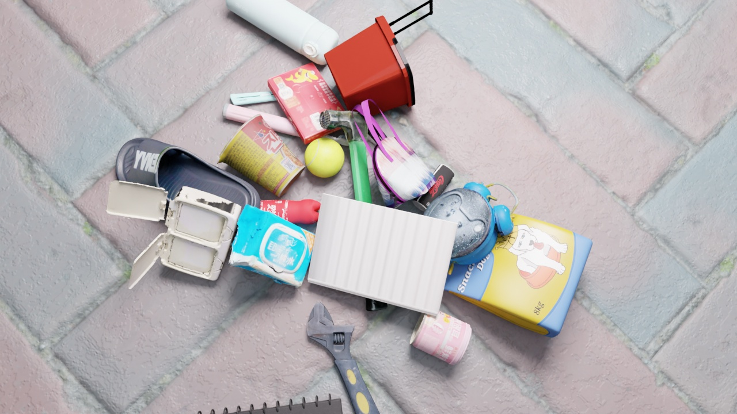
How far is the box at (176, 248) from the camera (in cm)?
76.9
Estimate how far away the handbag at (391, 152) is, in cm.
83.1
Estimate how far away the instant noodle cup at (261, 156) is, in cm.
85.6
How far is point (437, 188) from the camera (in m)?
0.866
